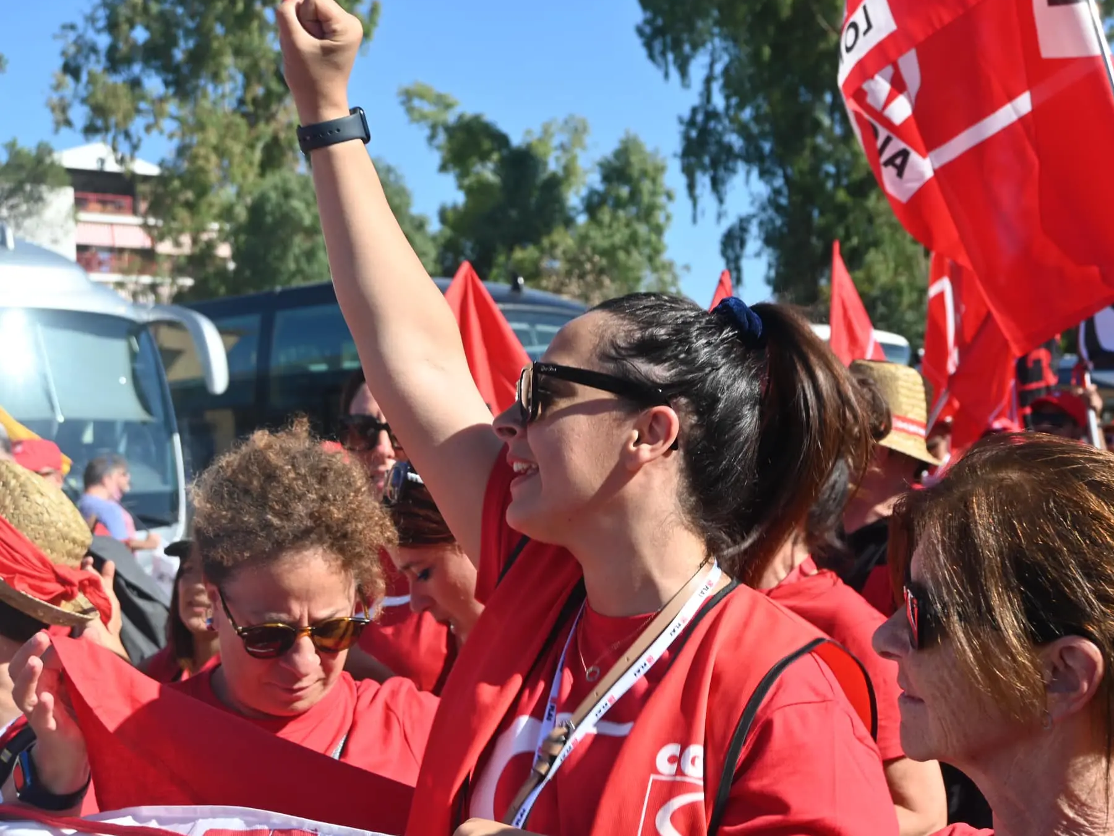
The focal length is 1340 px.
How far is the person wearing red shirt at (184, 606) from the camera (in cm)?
327.0
